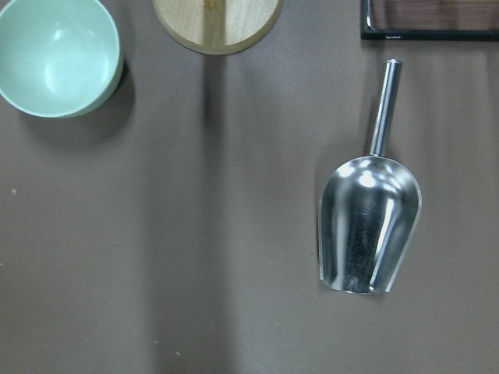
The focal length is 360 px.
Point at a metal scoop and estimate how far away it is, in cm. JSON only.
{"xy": [368, 226], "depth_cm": 37.2}
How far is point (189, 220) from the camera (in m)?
0.40
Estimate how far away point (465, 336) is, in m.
0.38
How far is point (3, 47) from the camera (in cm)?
36.7
